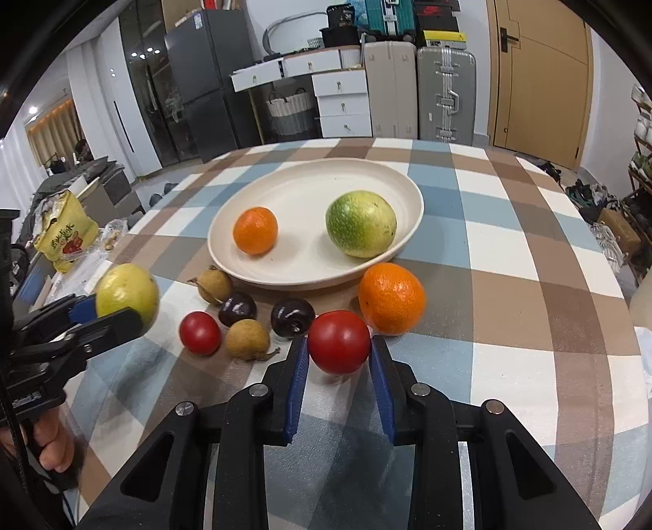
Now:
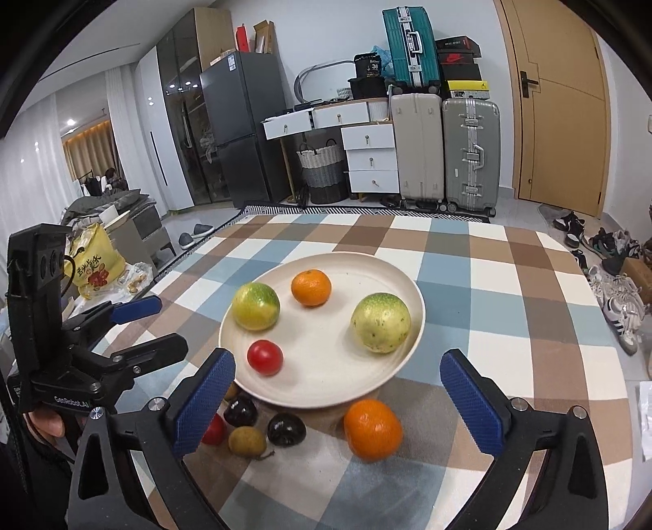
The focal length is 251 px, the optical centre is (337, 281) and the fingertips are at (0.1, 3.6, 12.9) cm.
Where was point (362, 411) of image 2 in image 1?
[379, 272]
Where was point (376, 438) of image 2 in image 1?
[400, 297]
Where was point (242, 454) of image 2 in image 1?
[244, 354]
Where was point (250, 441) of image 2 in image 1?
[252, 332]
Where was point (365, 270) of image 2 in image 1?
[354, 174]
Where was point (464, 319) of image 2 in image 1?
[458, 213]
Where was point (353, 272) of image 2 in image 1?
[341, 177]
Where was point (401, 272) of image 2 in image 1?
[393, 171]
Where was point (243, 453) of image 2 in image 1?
[245, 351]
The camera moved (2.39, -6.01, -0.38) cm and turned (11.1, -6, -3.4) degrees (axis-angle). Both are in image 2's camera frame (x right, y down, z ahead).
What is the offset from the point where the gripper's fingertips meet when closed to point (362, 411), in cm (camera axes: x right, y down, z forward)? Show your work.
Same point in image 1: (379, 272)
Lens distortion: too large to triangulate
Depth ≈ 14.7 cm
Right of the camera ≈ 1.6 cm
Down from the camera ≈ 8.5 cm
From the fingertips = (right, down, depth) − fingertips = (1.6, 8.5, 14.7) − (0.1, 3.6, 12.9) = (1.5, 4.9, 1.8) cm
Between the fingers? no
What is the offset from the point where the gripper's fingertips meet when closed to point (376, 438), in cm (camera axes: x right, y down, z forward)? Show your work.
Same point in image 1: (400, 297)
Lens distortion: too large to triangulate
Depth ≈ 13.3 cm
Right of the camera ≈ 2.4 cm
Down from the camera ≈ 9.8 cm
From the fingertips = (right, down, depth) − fingertips = (2.4, 9.8, 13.3) − (0.1, 3.6, 12.9) = (2.3, 6.2, 0.4) cm
Between the fingers? no
